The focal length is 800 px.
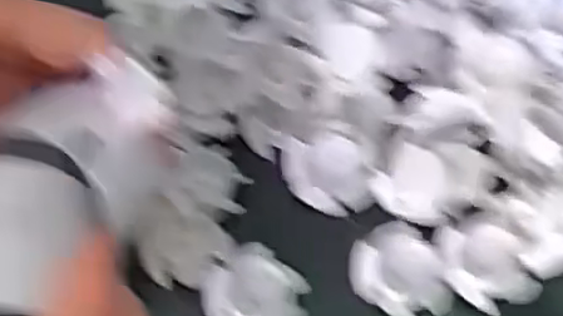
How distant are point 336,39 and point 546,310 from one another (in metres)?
0.17

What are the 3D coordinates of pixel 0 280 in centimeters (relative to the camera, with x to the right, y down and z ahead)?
(-8.0, 3.5, 22.5)

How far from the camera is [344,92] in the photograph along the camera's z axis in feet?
1.28

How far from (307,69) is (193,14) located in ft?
0.21

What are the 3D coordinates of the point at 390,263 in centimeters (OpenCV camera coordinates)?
(4.9, 4.8, 36.3)

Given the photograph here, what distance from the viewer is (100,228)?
244mm

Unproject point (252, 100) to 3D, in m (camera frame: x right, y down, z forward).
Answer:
(-0.014, -0.028, 0.388)

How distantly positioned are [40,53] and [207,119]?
0.12 meters

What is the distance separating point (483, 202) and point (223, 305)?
5.09 inches

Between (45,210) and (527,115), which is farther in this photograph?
(527,115)

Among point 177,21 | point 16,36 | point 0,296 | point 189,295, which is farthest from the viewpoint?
point 177,21

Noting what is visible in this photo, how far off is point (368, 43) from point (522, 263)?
0.12m

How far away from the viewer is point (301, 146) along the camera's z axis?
37.8cm

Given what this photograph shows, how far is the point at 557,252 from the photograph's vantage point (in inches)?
14.53

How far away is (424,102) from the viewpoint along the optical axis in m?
0.38

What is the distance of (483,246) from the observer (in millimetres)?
367

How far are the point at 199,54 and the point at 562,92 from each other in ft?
0.57

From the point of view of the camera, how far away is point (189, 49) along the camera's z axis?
393 mm

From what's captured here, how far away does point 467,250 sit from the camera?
367 millimetres

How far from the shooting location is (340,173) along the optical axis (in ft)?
1.24

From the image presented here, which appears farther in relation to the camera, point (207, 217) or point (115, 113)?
point (207, 217)

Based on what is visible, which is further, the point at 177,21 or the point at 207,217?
the point at 177,21

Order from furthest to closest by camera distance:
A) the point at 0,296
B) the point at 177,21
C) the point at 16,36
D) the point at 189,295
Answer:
the point at 177,21
the point at 189,295
the point at 16,36
the point at 0,296
